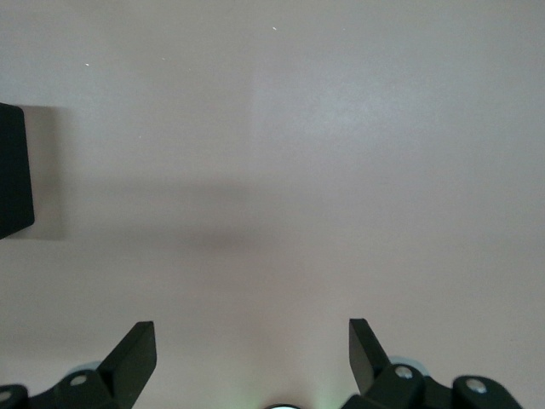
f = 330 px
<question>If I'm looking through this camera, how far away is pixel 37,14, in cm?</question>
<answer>around 56.9 cm</answer>
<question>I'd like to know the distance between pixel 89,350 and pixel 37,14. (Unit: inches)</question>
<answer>around 25.8 in</answer>
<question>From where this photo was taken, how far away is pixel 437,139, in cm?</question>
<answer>around 58.3 cm</answer>
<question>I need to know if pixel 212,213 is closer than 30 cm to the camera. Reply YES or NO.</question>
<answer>NO</answer>
